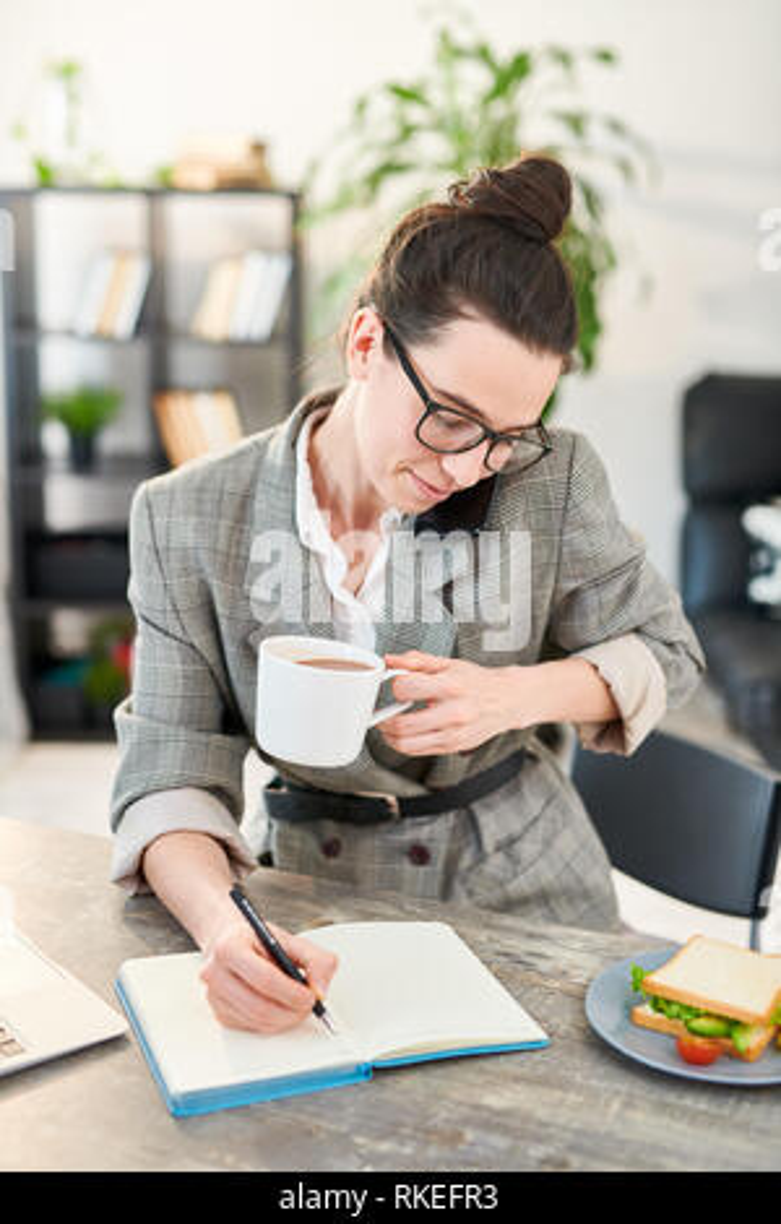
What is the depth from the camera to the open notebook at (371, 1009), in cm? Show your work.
Edge pixels: (138, 1044), (494, 976)
Actual span across the line of sight ≈ 26.7 cm
Span in the image = sqrt((494 - 138)^2 + (1044 - 976)^2) = 362 px
Focal length ≈ 1240 px
Distance from the camera = focal length * actual span / span in the image = 1240 * 26.7 / 362 = 91.5 cm
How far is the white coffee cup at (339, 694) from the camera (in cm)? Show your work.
Edge pixels: (254, 705), (406, 705)
Actual span across the line of sight ≈ 12.0 cm
Span in the image = 406 - 254 = 152 px
Distance from the camera = focal length * actual span / span in the image = 1240 * 12.0 / 152 = 97.9 cm
